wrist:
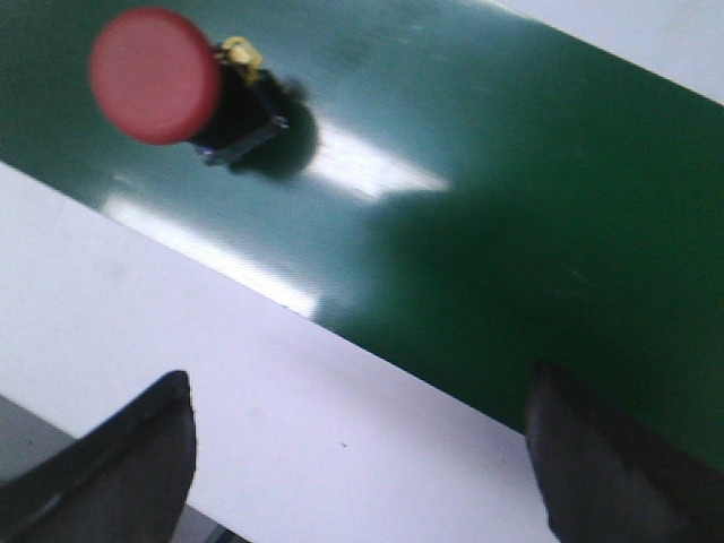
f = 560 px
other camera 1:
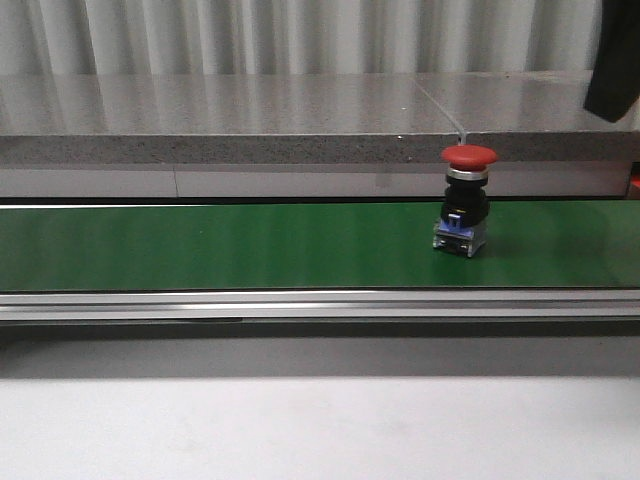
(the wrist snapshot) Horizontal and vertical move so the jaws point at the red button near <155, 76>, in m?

It needs 0.054 m left and 0.064 m up.

